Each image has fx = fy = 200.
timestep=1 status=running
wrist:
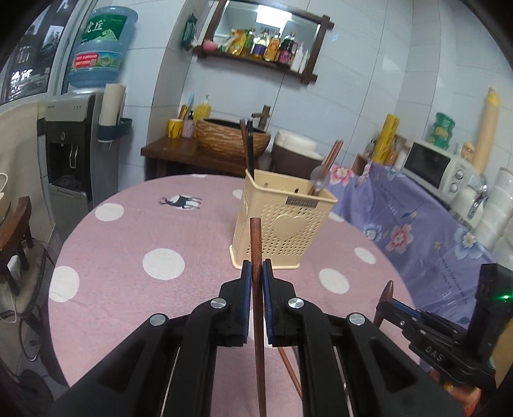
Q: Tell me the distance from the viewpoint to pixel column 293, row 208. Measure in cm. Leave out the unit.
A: 28
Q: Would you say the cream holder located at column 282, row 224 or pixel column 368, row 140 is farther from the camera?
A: pixel column 368, row 140
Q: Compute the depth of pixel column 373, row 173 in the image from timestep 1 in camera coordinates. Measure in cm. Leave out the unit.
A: 107
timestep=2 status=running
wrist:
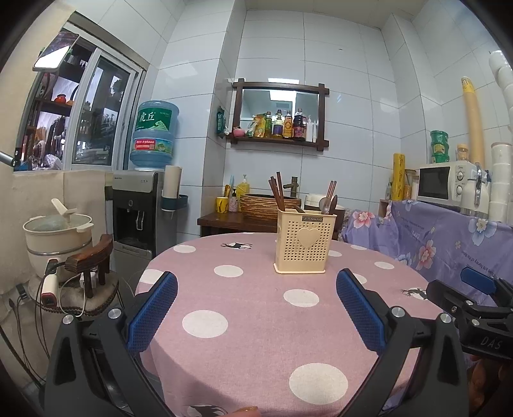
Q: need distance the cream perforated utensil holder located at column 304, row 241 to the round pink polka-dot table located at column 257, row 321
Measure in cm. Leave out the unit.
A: 24
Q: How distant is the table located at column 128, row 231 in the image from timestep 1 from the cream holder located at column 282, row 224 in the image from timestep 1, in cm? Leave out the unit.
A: 28
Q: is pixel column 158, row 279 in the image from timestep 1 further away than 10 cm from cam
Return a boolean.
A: True
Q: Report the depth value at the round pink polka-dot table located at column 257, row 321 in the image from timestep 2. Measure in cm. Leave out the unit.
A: 28
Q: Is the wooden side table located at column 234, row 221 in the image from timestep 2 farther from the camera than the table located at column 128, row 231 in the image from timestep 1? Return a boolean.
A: True
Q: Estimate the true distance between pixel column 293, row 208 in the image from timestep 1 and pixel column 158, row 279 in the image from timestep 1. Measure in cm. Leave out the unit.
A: 23
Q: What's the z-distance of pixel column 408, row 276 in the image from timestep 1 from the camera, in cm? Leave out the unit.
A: 63
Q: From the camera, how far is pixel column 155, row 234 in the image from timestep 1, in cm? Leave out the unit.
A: 34
